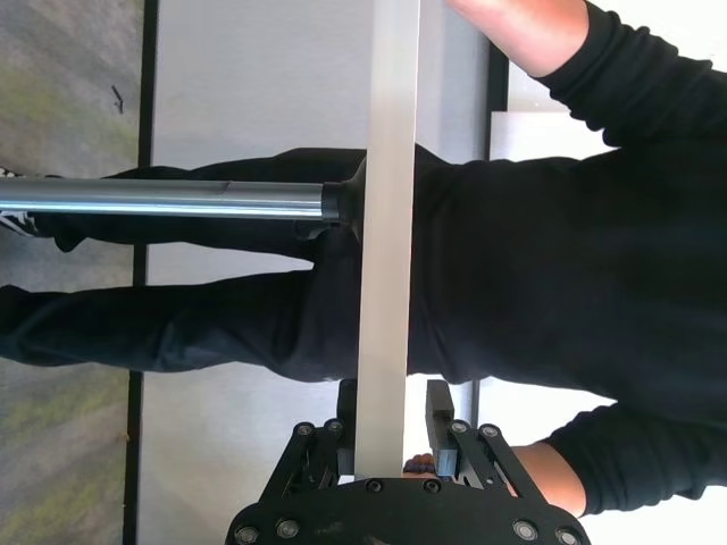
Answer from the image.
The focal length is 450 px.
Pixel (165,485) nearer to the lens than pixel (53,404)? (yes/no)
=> no
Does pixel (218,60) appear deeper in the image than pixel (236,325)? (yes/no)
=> yes
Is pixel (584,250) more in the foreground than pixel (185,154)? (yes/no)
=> yes
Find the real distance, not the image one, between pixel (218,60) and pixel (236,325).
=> about 0.95 m
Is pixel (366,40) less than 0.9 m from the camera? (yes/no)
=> no
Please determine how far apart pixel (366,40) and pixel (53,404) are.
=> about 1.21 m
